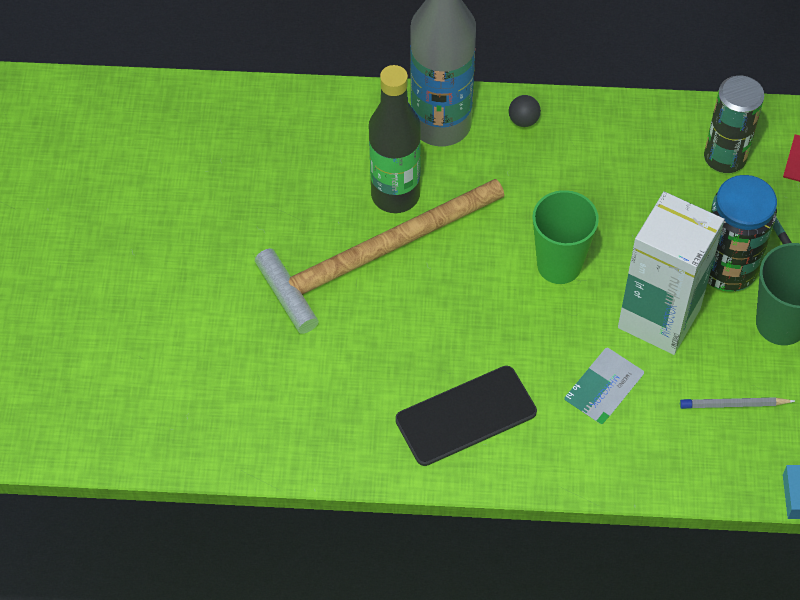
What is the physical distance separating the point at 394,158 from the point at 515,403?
0.315m

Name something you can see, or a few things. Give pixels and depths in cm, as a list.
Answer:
- phone (465, 415): 205.0 cm
- card (604, 385): 207.7 cm

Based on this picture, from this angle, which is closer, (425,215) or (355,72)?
(425,215)

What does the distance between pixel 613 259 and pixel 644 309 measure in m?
0.128

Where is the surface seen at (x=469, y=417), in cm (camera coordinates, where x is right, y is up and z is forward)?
(7.8, -13.2, 204.9)

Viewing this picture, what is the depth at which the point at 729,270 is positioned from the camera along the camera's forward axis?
2.094 m

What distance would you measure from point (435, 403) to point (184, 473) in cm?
29.2

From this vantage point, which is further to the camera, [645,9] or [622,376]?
[645,9]

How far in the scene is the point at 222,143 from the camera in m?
2.254

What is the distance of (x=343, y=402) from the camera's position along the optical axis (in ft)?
6.786

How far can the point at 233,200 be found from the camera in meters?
2.210

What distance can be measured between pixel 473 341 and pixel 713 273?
0.953 feet

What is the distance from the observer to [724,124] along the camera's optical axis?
7.034 feet

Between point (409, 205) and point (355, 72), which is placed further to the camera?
point (355, 72)

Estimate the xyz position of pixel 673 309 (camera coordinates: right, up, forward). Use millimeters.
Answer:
(304, -11, 2020)

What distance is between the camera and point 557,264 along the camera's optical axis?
82.66 inches

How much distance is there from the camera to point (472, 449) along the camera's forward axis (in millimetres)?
2037

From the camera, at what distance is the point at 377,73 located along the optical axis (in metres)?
3.177
